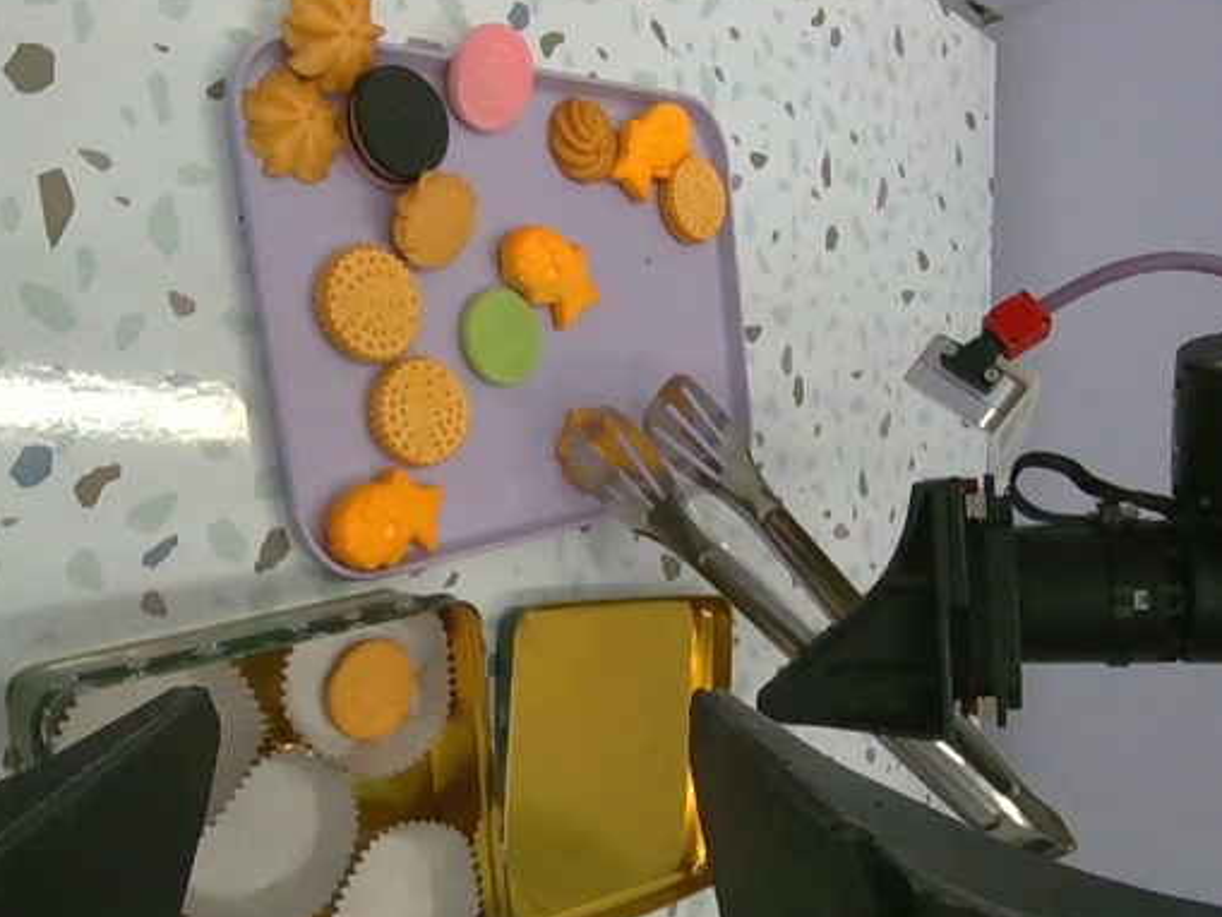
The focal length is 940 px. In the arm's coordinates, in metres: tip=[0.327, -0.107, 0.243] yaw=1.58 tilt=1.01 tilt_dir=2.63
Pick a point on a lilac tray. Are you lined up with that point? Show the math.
Lilac tray: at (663, 320)
Going straight down, the gripper lands at: (59, 610)
Offset right in the picture ≈ 0.313 m
Offset up in the picture ≈ 0.149 m
Picture right, in the arm's axes = (cos(yaw), sin(yaw)) = (cos(1.58), sin(1.58)) = (-0.009, 1.000)
Picture up, in the arm's axes = (-sin(yaw), cos(yaw)) = (-1.000, -0.009)
Move = offset right × picture right + offset up × picture up = 0.313 × (-0.009, 1.000) + 0.149 × (-1.000, -0.009) = (-0.152, 0.312) m
Target = tip + move = (0.327, -0.107) + (-0.152, 0.312) = (0.175, 0.205) m
Distance to move = √((-0.152)² + 0.312²) = 0.347 m
Lined up (within 0.02 m)? 0.347 ≥ 0.02, so no
